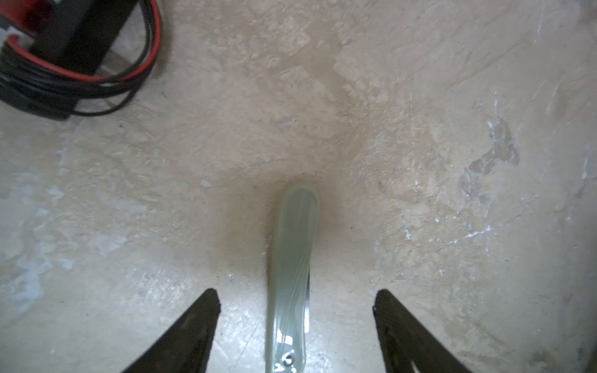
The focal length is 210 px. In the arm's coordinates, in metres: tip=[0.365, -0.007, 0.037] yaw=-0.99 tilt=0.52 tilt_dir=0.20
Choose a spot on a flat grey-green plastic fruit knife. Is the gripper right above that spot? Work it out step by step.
Flat grey-green plastic fruit knife: at (293, 246)
Going straight down, the gripper lands at: (288, 280)
Gap right in the picture ~ 0.002 m
Gap up in the picture ~ 0.018 m
Picture right, in the arm's axes = (cos(yaw), sin(yaw)) = (cos(-0.99), sin(-0.99)) = (0.549, -0.836)
Picture up, in the arm's axes = (-sin(yaw), cos(yaw)) = (0.836, 0.549)
Move = gap right * picture right + gap up * picture up = 0.002 * (0.549, -0.836) + 0.018 * (0.836, 0.549) = (0.016, 0.008) m
Goal = tip + move = (0.365, -0.007) + (0.016, 0.008) = (0.381, 0.001) m
Length of the move = sqrt(0.016**2 + 0.008**2) = 0.018 m
Lined up (within 0.02 m)? 0.018 < 0.02, so yes
